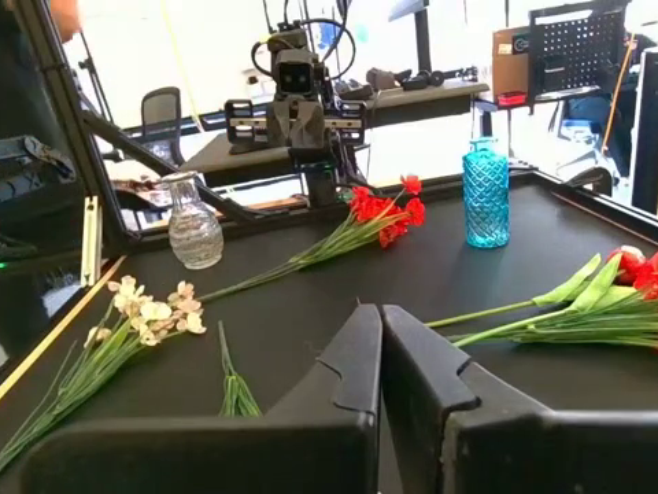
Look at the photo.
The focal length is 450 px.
The estimated depth of point (532, 313) from the camera is 41.0 cm.
The Euclidean distance from point (496, 51) to point (188, 47) measures 189.8 cm.
Measured from the camera, point (442, 240) is 60.2 cm away.
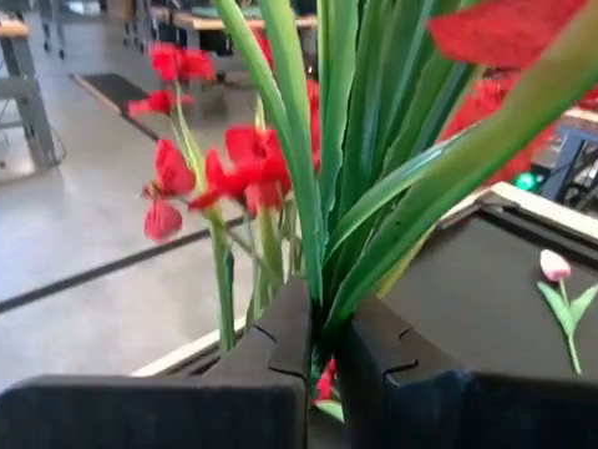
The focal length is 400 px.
The estimated depth of point (548, 284) from the camera is 57.8 cm.
The Euclidean distance from point (77, 307) to point (30, 242) measures 61.9 cm.
Measured from the camera, point (10, 336) is 147.6 cm away.
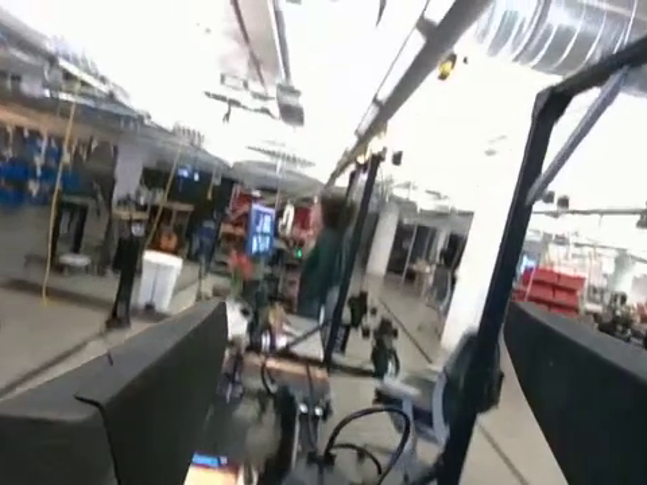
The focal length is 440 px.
The estimated depth of point (597, 458) from the camera is 7.4 cm.
The Euclidean distance from point (171, 193) to point (597, 458) measures 532.3 cm.
Measured from the camera, point (171, 193) is 505.1 cm away.
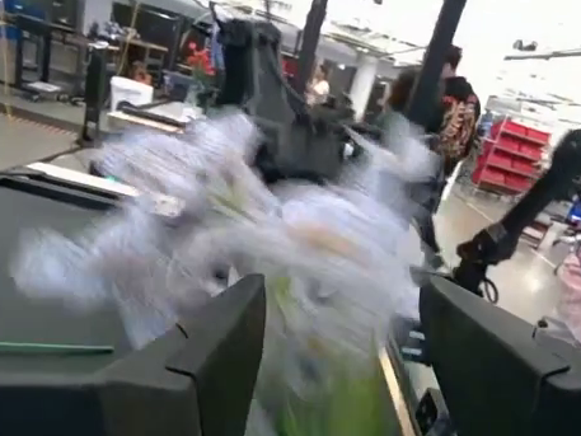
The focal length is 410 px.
The estimated depth of point (65, 134) from the camera is 425.9 cm.
The Euclidean distance from point (439, 76) to point (13, 130) measures 433.7 cm.
Measured from the camera, point (537, 70) is 478.6 cm away.
